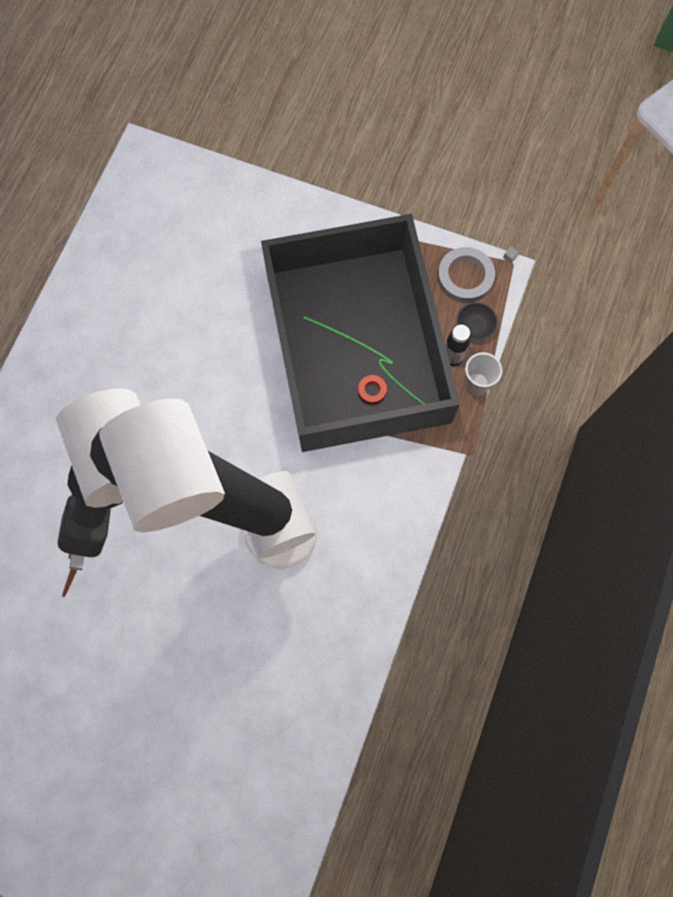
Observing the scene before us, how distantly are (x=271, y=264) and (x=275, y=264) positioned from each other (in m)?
0.09

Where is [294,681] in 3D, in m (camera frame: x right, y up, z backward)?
(-0.076, -0.423, -1.529)

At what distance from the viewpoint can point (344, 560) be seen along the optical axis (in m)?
1.59

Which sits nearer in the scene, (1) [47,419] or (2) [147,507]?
(2) [147,507]

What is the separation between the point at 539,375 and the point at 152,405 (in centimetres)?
188.0

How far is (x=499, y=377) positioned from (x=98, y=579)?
844 mm

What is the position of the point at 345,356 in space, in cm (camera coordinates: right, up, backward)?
(1.8, 18.5, -168.9)

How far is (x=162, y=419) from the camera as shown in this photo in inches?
35.57

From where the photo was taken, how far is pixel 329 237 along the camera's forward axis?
64.66 inches

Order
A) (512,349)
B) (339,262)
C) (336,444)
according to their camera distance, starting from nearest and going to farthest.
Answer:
(336,444) < (339,262) < (512,349)

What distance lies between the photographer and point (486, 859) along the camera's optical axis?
1749 mm

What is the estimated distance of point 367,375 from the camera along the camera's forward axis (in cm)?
167.8

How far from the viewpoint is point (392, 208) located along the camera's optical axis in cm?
273.9

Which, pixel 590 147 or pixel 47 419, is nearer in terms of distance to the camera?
pixel 47 419

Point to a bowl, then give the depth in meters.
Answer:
[478, 320], 1.708 meters

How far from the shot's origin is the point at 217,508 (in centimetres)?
105.4

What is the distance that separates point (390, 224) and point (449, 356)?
280 mm

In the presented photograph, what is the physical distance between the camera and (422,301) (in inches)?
64.44
